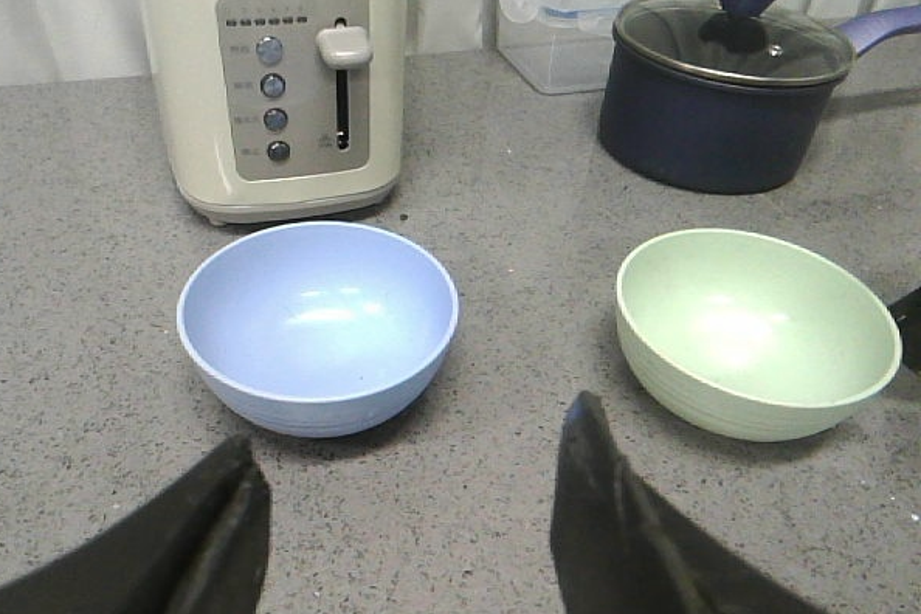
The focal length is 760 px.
Would the tool's pointing direction hit within 5 centimetres of the blue bowl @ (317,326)? Return a boolean.
=> false
